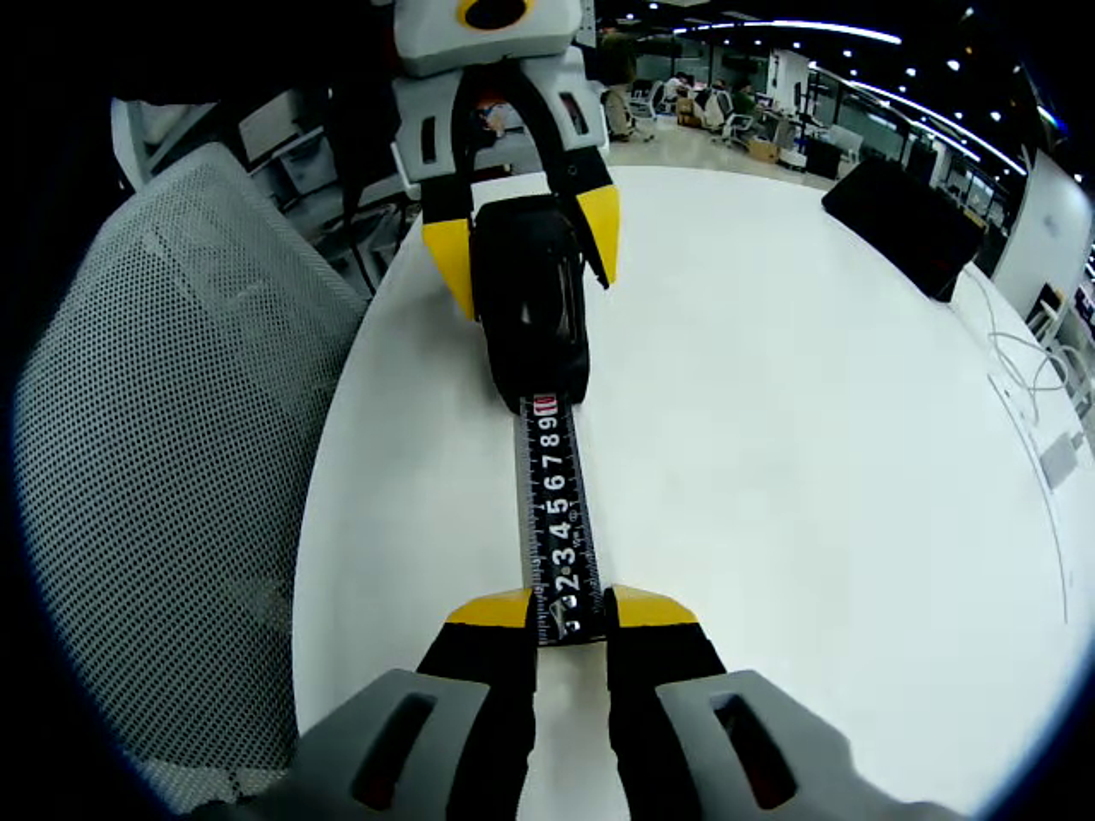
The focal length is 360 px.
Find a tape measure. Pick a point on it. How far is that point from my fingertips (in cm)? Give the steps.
Where the fingertips would meet: pixel (572, 586), depth ~ 12.5 cm
Tape measure: pixel (565, 577), depth ~ 12.1 cm
Ahead = object depth - fingertip depth = 12.1 - 12.5 = -0.4 cm
Right of the fingertips ~ -0.3 cm
Down from the fingertips ~ -0.6 cm
Straight-line distance = sqrt(ahead**2 + right**2 + down**2) = sqrt((-0.4)**2 + (-0.3)**2 + (-0.6)**2) = 0.8 cm
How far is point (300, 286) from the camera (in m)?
0.20
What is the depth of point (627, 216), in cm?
30.3
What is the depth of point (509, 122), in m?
0.78
